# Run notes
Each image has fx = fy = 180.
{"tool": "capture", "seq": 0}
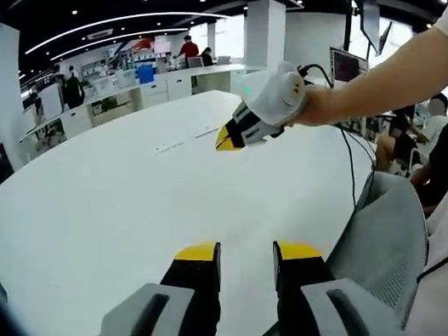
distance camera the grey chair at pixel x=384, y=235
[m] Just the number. 0.202
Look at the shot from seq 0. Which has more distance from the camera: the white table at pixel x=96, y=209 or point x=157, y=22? point x=157, y=22
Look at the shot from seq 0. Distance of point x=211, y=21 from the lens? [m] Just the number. 4.798
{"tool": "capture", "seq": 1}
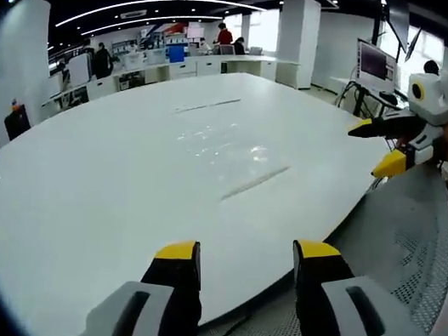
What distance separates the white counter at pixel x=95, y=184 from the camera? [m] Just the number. 0.312
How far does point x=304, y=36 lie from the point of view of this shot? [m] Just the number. 2.918
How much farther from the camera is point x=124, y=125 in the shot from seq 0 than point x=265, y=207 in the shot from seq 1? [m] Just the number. 0.556
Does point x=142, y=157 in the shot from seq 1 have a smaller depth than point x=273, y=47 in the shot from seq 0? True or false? true
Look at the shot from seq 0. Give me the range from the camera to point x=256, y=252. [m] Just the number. 0.300
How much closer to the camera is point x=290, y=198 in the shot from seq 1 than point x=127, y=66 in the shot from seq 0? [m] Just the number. 4.574
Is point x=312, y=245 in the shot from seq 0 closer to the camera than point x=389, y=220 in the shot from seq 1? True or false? false
